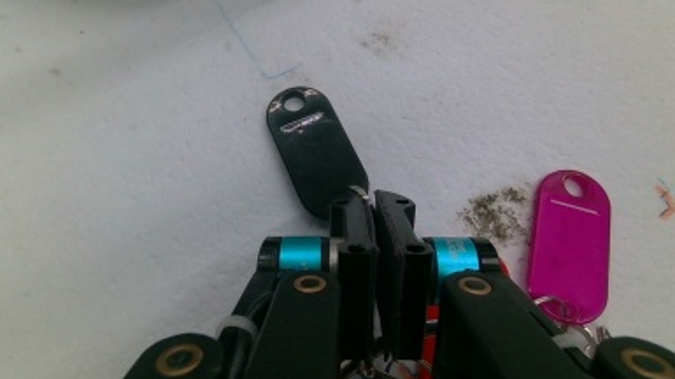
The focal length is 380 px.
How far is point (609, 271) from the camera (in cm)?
11.3
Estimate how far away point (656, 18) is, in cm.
14.0
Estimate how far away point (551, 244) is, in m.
0.111
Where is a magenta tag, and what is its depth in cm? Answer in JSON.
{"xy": [570, 250], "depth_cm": 11.0}
